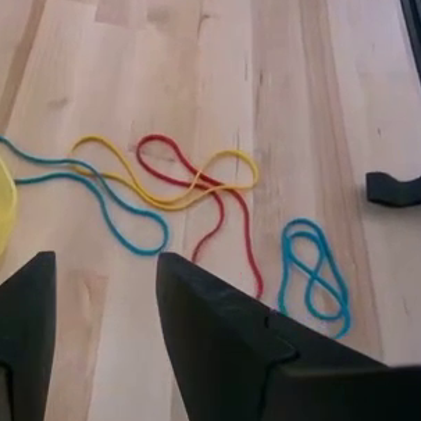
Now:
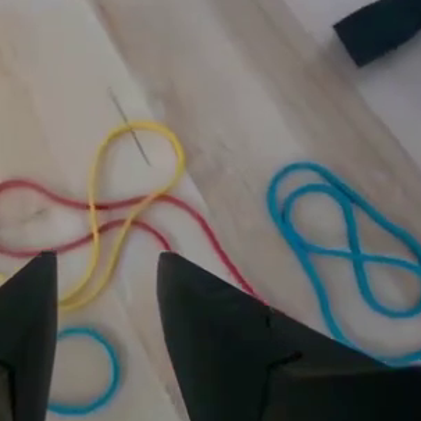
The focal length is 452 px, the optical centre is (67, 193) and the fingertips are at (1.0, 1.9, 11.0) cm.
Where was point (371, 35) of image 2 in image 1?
[383, 191]
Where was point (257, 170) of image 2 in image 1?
[288, 211]
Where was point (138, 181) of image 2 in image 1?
[226, 177]
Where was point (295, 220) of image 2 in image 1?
[293, 244]
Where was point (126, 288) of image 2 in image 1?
[191, 217]
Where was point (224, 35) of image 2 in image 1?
[310, 148]
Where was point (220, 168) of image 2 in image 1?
[270, 199]
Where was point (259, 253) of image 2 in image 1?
[266, 246]
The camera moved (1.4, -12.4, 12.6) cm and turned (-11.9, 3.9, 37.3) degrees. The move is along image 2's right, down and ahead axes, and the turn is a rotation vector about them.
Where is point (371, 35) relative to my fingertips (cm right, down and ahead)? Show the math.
Same point in image 1: (383, 191)
Lens distortion: small
With the camera's turn undone = (383, 191) rotated by (11.9, -3.9, -37.3) degrees = (264, -85)
Parallax in y = -85 - 35 = -120 px
Pixels from centre = -85 - 193 = -278 px
Depth = (focal length * move down - pixels from centre * move ahead) / parallax = (452 * (-12.4) - (-278) * 12.6) / (-120) = (-5604.8 - (-3502.8)) / (-120) = -2102 / (-120) = 17.5 cm
Right of the camera: about 11.9 cm
Down from the camera: about -6.2 cm
Offset = (right, down, depth) - fingertips = (11.9, -6.2, 17.5) - (1.0, 1.9, 11.0) = (10.9, -8.1, 6.5) cm
Would the fingertips close on that exact spot? no
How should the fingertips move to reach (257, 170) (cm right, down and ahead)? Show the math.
Same point in image 1: (288, 211)
Lens distortion: small
With the camera's turn undone = (288, 211) rotated by (11.9, -3.9, -37.3) degrees = (197, -8)
Parallax in y = -8 - 170 = -178 px
Pixels from centre = -8 - 193 = -201 px
Depth = (focal length * move down - pixels from centre * move ahead) / parallax = (452 * (-12.4) - (-201) * 12.6) / (-178) = (-5604.8 - (-2532.6)) / (-178) = -3072.2 / (-178) = 17.3 cm
Right of the camera = (x - centre x) * depth / focal length = (257 - 67) * 17.3 / 452 = 7.3 cm
Down from the camera = (y - centre y) * depth / focal length = (170 - 193) * 17.3 / 452 = -0.9 cm
Offset = (right, down, depth) - fingertips = (7.3, -0.9, 17.3) - (1.0, 1.9, 11.0) = (6.3, -2.8, 6.3) cm
Would the fingertips close on that exact spot? no
